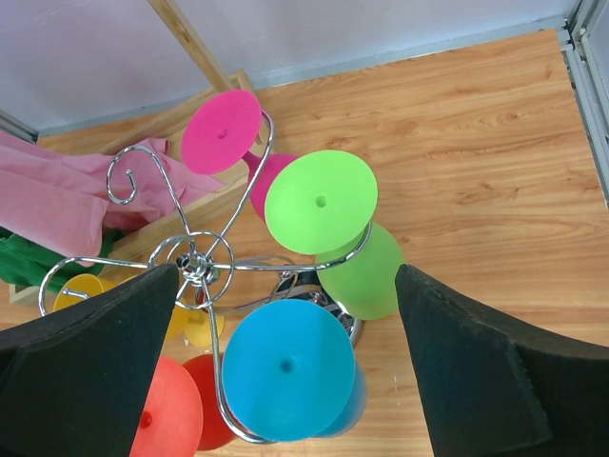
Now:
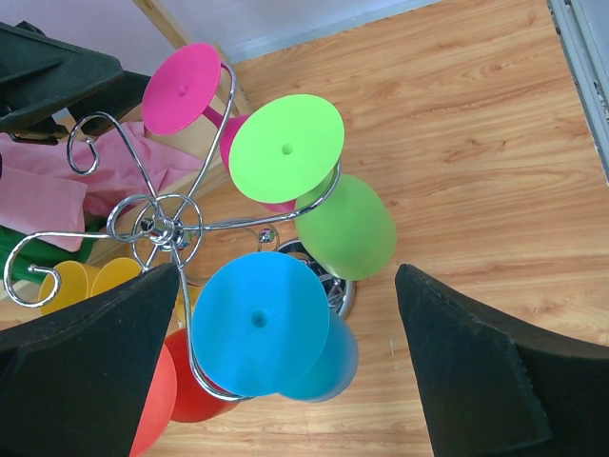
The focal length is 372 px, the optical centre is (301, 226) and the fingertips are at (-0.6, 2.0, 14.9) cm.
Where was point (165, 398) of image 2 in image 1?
[190, 428]
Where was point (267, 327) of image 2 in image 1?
[295, 374]
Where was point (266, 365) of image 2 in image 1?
[293, 411]
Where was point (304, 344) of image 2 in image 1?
[329, 393]
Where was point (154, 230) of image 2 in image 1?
[188, 267]
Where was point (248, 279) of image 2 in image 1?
[278, 326]
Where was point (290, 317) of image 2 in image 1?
[317, 366]
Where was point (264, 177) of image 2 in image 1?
[298, 227]
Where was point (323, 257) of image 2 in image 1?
[343, 301]
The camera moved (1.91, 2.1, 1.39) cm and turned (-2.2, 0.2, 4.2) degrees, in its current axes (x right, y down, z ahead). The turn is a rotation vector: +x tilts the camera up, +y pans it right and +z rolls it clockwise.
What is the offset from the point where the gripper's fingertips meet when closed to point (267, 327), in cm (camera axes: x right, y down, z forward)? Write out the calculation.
Same point in image 1: (295, 374)
Lens distortion: small
Without the rotation = (295, 374) rotated by (2.2, -0.2, -4.2) degrees = (304, 358)
Shift in x = 304 - 267 = 37 px
Pixels from centre = 304 - 301 = 3 px
Depth = (focal length × move right - pixels from centre × move ahead) / shift = (372 × 1.91 - 3 × 1.39) / 37 = (710.52 - 4.17) / 37 = 706.35 / 37 = 19.1 cm
Right of the camera = (x - centre x) × depth / focal length = (267 - 301) × 19.1 / 372 = -1.7 cm
Down from the camera = (y - centre y) × depth / focal length = (327 - 226) × 19.1 / 372 = 5.2 cm
From the fingertips = (right, down, depth) - fingertips = (-1.7, 5.2, 19.1) - (-0.6, 2.0, 14.9) = (-1.1, 3.2, 4.2) cm
Is that point where the fingertips would close? no
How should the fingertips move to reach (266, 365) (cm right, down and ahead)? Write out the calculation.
Same point in image 1: (293, 411)
Lens distortion: small
Without the rotation = (293, 411) rotated by (2.2, -0.2, -4.2) degrees = (305, 394)
Shift in x = 305 - 266 = 39 px
Pixels from centre = 305 - 301 = 4 px
Depth = (focal length × move right - pixels from centre × move ahead) / shift = (372 × 1.91 - 4 × 1.39) / 39 = (710.52 - 5.56) / 39 = 704.96 / 39 = 18.1 cm
Right of the camera = (x - centre x) × depth / focal length = (266 - 301) × 18.1 / 372 = -1.7 cm
Down from the camera = (y - centre y) × depth / focal length = (365 - 226) × 18.1 / 372 = 6.8 cm
From the fingertips = (right, down, depth) - fingertips = (-1.7, 6.8, 18.1) - (-0.6, 2.0, 14.9) = (-1.1, 4.8, 3.2) cm
Is that point where the fingertips would close? no
